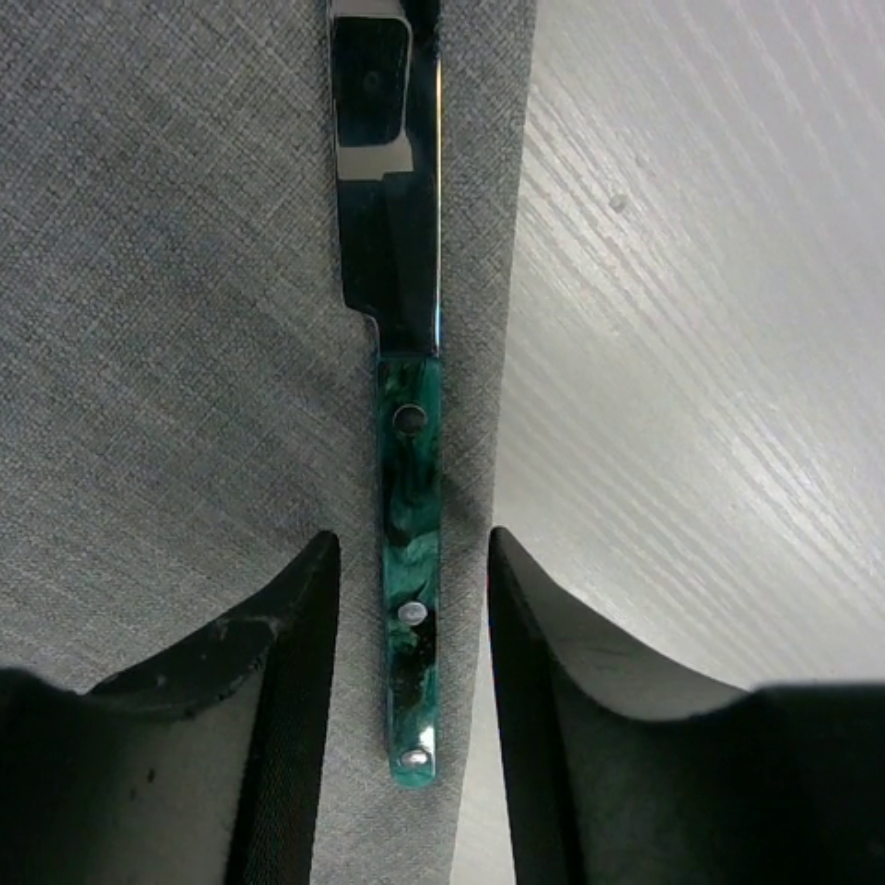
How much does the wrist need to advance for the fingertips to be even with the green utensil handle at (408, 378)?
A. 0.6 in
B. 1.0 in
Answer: A.
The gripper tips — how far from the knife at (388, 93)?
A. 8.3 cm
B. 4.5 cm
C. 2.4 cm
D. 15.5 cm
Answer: A.
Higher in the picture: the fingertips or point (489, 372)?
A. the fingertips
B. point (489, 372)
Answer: B.
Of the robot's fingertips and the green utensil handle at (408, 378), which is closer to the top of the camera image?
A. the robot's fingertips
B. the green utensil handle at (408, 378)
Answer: B.
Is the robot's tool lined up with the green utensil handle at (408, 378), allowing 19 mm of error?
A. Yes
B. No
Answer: B.
